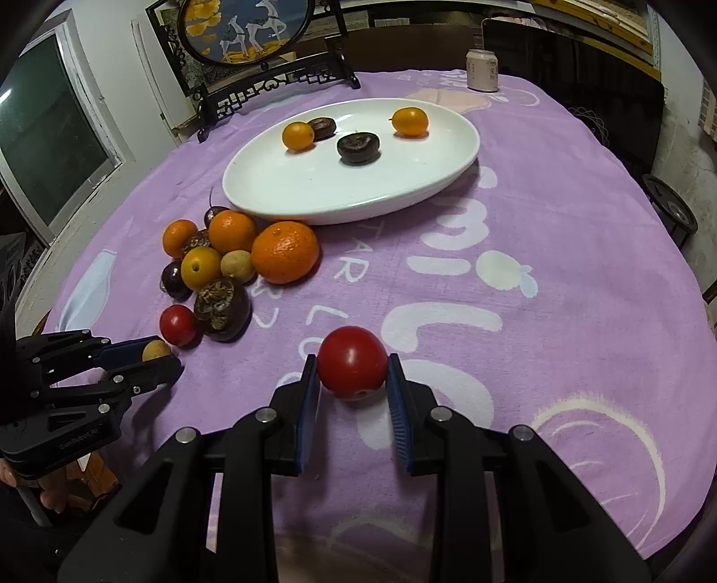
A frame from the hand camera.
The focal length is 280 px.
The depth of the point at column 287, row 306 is 17.3 centimeters.
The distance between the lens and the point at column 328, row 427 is 12.3 centimeters.
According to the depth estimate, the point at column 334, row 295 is 17.1 centimeters from the camera.
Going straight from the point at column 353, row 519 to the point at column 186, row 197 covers 38.3 centimeters.
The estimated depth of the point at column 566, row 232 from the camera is 15.9 centimeters.
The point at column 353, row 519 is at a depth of 9.0 centimeters.
